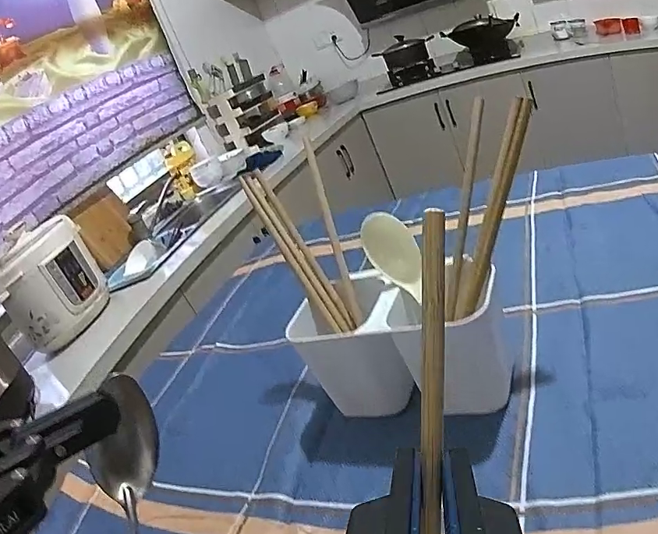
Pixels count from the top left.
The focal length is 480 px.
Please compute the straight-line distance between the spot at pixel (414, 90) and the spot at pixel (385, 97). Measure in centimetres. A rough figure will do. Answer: 14
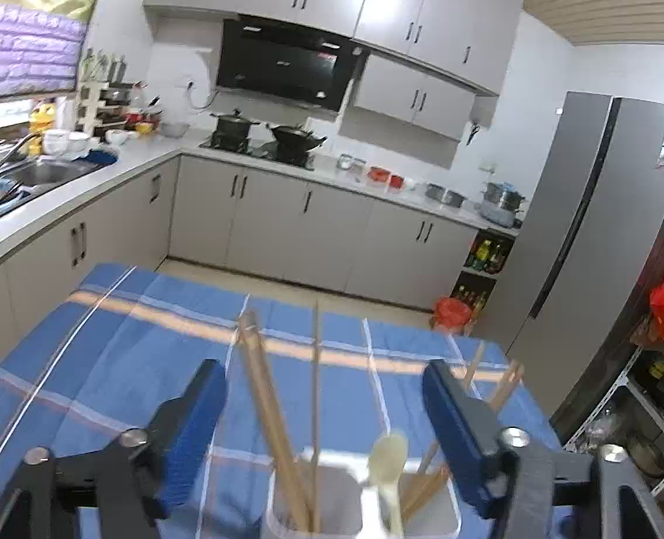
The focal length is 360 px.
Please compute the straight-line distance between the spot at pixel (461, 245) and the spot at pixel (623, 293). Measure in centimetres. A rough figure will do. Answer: 129
